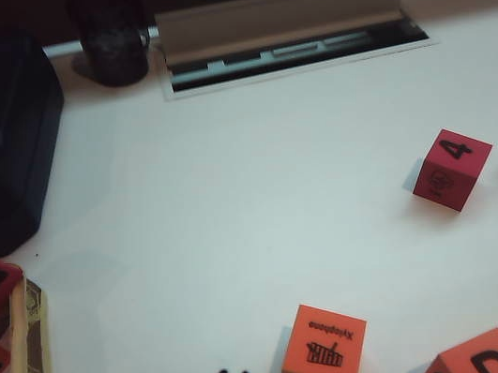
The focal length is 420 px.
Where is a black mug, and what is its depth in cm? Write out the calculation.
Pixel: (107, 19)
Endpoints: (81, 43), (146, 28)
Span in pixels = √((146 - 81)² + (43 - 28)²) = 67 px
True span ≈ 8.9 cm
Depth = focal length · true span / span in pixels = 420 · 8.9 / 67 = 55.8 cm
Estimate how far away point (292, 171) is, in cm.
47.4
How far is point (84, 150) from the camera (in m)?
0.508
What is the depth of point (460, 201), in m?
0.420
